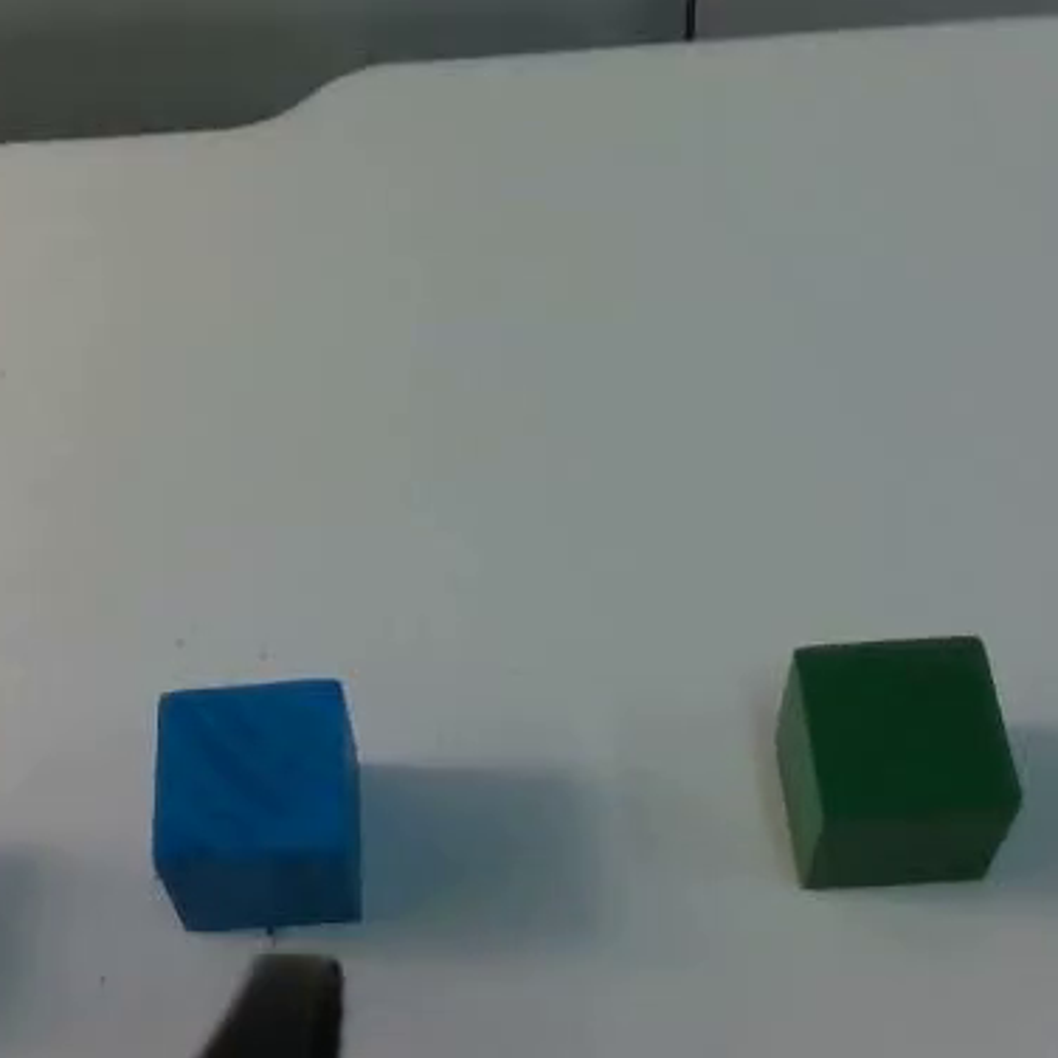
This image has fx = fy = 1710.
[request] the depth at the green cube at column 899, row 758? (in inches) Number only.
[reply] 16.8
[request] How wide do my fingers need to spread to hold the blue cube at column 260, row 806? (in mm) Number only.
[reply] 51
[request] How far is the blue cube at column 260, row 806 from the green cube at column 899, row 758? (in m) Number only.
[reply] 0.160
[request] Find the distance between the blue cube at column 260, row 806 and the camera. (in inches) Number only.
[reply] 17.1
